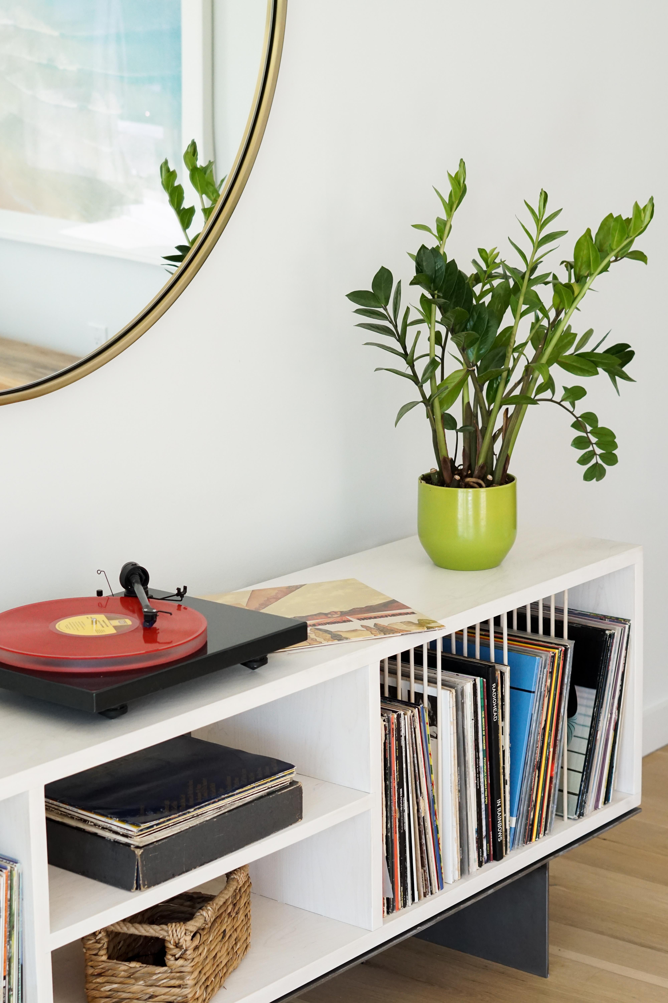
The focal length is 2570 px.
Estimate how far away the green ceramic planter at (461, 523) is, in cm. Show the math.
Edge pixels: (417, 523), (516, 523)
Actual size ≈ 16.6 cm
Apparent size = 516 − 417 = 99 px
Depth = focal length × actual size / apparent size = 2570 × 16.6 / 99 = 430.9 cm
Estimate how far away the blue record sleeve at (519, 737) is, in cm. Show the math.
Edge pixels: (511, 649), (510, 844)
Actual size ≈ 32.8 cm
Apparent size = √((511 − 510)² + (844 − 649)²) = 195 px
Depth = focal length × actual size / apparent size = 2570 × 32.8 / 195 = 432.3 cm
